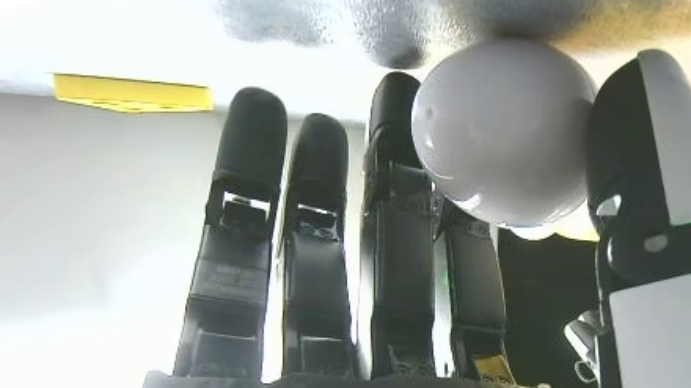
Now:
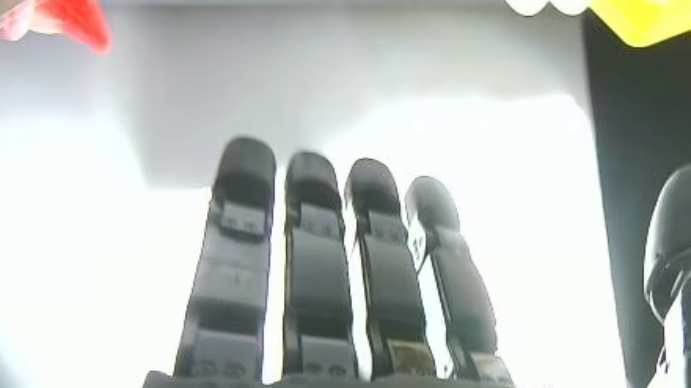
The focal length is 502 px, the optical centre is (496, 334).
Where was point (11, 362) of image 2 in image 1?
out of view
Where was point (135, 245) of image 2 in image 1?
out of view
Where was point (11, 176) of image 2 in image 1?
out of view
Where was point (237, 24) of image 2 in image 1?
[41, 109]
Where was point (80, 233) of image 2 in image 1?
out of view
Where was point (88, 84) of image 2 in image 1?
out of view
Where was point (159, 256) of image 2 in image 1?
out of view
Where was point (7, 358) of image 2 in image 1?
out of view
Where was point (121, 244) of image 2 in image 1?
out of view
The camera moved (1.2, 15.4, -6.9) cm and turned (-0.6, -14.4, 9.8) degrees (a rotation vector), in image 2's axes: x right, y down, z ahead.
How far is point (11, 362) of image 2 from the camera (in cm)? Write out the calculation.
Same point in image 1: out of view, so can't triangulate
Depth by eye ≈ 35.0 cm
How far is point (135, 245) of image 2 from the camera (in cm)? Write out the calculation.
Same point in image 1: out of view, so can't triangulate
Depth by eye ≈ 36.3 cm
